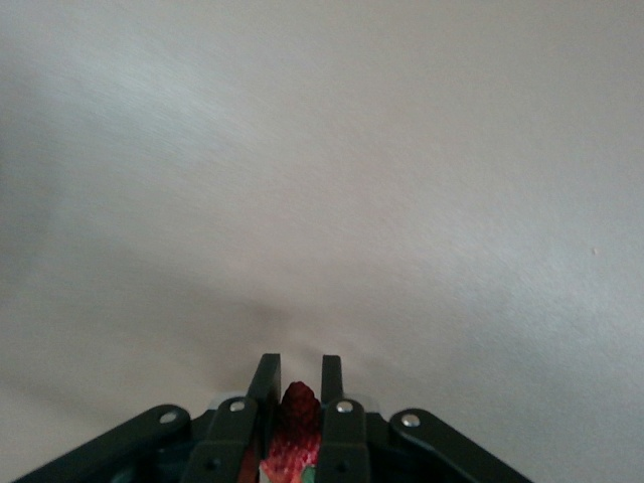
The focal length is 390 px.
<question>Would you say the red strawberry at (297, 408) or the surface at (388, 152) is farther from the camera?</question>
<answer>The surface at (388, 152)</answer>
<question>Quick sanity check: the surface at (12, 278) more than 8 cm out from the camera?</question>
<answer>Yes</answer>
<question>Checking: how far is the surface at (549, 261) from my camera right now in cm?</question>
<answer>Around 19.5 cm</answer>
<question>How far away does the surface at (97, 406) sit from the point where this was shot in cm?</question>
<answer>Around 19.6 cm</answer>
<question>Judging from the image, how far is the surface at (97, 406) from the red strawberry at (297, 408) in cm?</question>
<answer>Around 11.9 cm</answer>
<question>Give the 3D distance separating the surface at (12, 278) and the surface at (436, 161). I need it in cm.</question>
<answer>Around 21.5 cm</answer>
